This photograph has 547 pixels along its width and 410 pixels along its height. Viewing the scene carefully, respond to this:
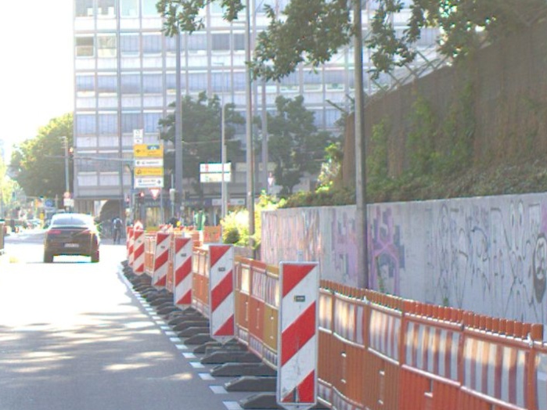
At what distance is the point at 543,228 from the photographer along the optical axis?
27.6 metres

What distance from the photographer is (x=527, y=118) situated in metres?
39.0

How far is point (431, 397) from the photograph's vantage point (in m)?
15.9

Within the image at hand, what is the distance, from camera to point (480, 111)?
4398cm

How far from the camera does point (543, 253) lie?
1089 inches

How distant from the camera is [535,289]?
28.0 meters

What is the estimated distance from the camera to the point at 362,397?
19.6 metres

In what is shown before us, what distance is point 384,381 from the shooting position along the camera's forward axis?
18.7 m
